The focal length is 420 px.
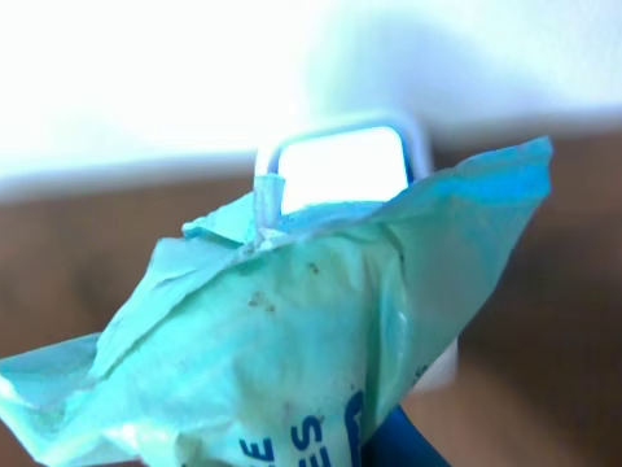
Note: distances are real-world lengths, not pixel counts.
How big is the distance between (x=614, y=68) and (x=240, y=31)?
0.207 m

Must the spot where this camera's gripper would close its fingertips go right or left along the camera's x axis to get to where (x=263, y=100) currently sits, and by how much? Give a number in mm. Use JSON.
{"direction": "left", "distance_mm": 24}

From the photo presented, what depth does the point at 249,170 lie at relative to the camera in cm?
33.6

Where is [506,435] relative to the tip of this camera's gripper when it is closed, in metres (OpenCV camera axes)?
(0.107, 0.070, 0.129)

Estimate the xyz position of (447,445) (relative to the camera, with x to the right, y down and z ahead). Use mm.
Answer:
(72, 112, 227)

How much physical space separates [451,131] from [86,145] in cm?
26.8

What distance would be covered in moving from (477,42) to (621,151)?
133 mm

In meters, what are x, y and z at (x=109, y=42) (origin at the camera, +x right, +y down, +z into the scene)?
(-0.113, -0.108, 0.228)

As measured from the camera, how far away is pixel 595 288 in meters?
0.247

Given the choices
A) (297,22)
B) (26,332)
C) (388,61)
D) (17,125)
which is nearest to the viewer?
(297,22)

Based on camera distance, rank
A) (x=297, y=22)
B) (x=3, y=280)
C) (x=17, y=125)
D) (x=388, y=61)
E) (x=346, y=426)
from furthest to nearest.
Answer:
(x=3, y=280) → (x=17, y=125) → (x=388, y=61) → (x=297, y=22) → (x=346, y=426)

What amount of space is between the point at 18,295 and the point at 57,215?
0.075m

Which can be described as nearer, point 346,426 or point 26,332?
point 346,426

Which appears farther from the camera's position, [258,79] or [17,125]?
[17,125]

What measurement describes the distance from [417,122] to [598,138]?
120mm

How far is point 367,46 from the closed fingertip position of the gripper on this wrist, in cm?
19.5

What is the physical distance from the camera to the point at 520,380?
0.234 m

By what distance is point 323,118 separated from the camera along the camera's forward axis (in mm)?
277

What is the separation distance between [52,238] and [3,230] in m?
0.064

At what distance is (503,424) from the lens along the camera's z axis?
226 mm

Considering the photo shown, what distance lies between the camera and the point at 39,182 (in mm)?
359

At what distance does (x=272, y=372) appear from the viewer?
61 mm

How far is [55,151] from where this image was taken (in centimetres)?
31.7

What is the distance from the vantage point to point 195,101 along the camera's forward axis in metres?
0.268

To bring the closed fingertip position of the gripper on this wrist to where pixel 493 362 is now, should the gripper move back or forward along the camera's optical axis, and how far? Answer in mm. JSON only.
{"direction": "forward", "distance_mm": 146}

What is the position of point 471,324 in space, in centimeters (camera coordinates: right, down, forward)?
(9.3, 5.3, 25.2)
